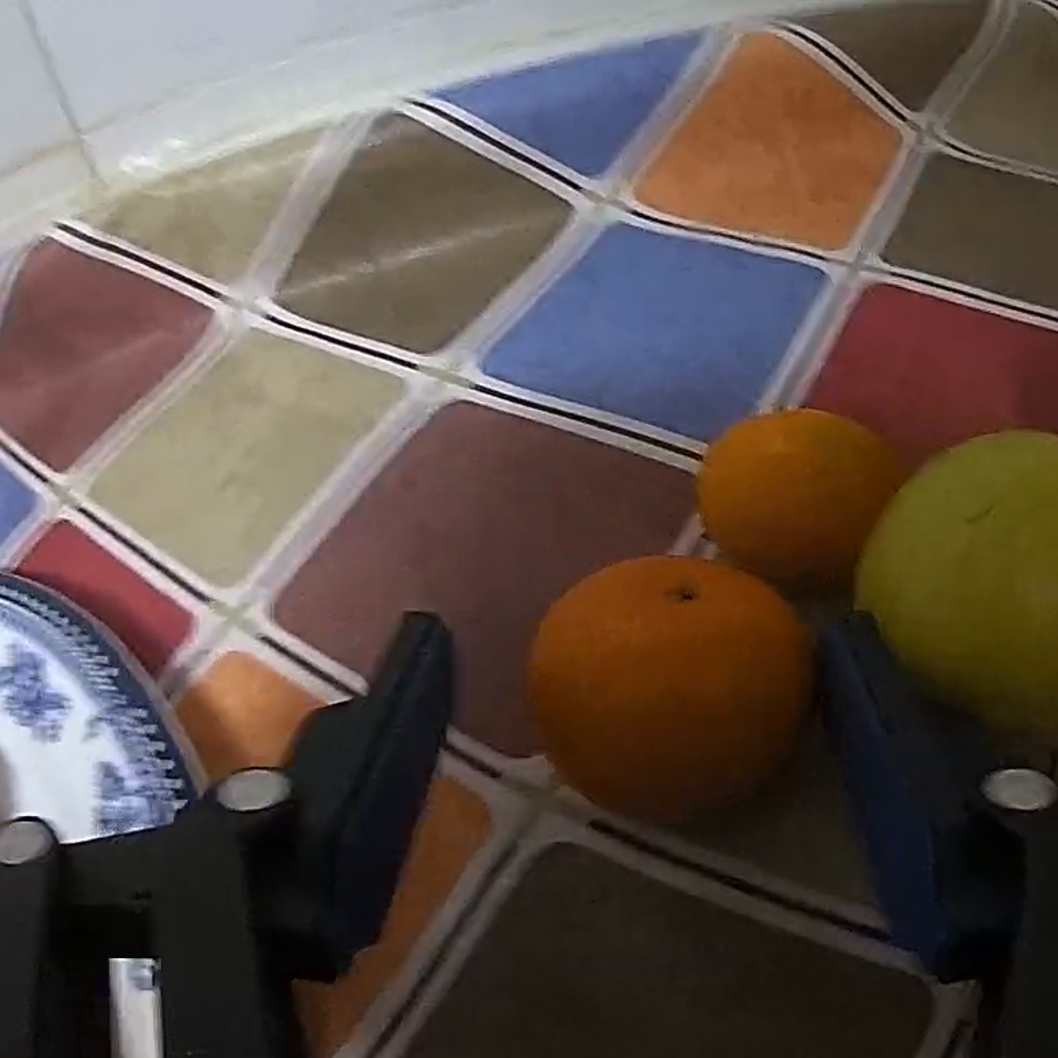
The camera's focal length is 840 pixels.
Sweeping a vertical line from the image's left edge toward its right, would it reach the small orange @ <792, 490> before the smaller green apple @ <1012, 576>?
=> Yes.
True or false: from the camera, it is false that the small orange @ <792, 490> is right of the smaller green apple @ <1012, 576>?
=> True.
